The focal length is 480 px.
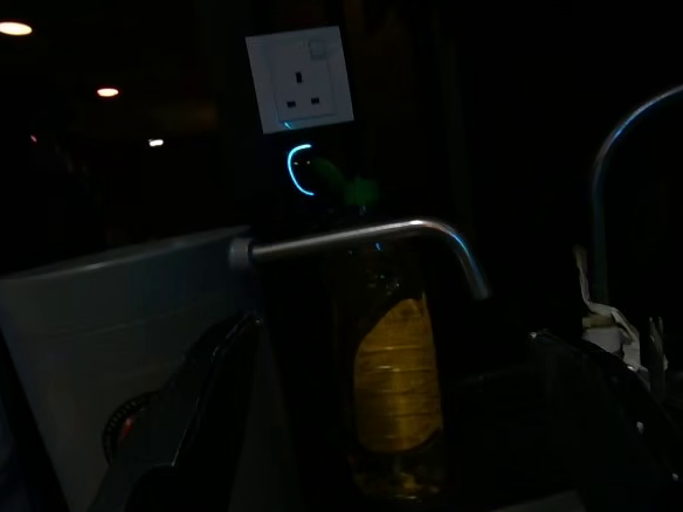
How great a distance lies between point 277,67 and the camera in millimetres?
396

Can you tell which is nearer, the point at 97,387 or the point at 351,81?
the point at 97,387

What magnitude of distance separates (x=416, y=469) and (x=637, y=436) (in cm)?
36.0

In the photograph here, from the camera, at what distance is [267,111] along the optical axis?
40.0 centimetres

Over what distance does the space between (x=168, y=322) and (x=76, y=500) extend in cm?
10.1

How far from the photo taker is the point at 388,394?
392mm

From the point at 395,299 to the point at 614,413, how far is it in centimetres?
31.3

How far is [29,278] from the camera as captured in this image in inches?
8.38

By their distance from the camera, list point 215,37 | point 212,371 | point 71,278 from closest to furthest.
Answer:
point 212,371
point 71,278
point 215,37

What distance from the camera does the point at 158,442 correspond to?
0.069 m

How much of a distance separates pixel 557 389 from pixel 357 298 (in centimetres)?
29.8

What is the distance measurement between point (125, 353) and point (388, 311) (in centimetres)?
21.5

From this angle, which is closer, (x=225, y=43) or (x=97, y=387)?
(x=97, y=387)

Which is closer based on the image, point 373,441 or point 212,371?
point 212,371

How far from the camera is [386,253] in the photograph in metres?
0.390

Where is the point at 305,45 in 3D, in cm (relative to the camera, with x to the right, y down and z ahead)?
(-2.9, -17.3, 39.7)

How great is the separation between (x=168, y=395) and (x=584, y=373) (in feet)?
0.235

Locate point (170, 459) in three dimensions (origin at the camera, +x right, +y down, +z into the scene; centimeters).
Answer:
(-2.3, 2.8, 6.6)

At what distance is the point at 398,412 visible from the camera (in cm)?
39.1

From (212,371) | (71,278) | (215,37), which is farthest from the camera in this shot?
(215,37)

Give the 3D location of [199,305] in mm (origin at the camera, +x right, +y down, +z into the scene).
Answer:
(-70, 25, 240)

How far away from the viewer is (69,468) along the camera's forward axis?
23.5cm

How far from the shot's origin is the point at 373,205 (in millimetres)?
378
